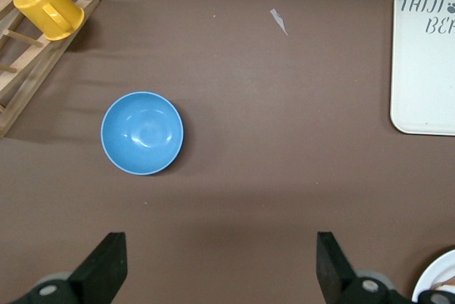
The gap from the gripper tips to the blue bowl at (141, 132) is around 43 cm.
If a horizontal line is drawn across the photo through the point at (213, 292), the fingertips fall above it.
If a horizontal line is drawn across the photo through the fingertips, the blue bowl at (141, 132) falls above it.
